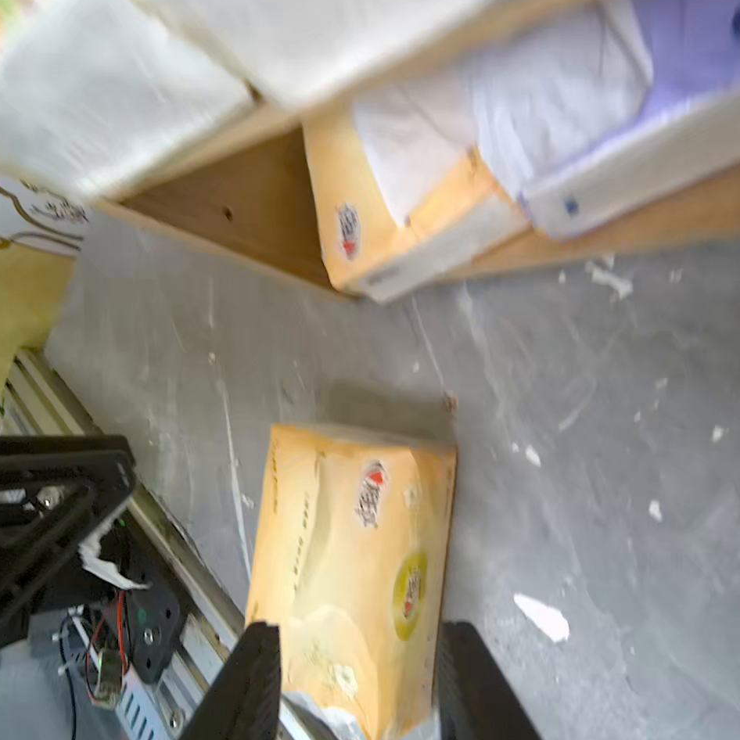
> how wide would u say the pale yellow pack seen at (357, 501) is
I'd put it at 4.0 inches.
> Find the distance between the pale yellow pack seen at (357, 501) and the camera.
Its depth is about 9.9 inches.
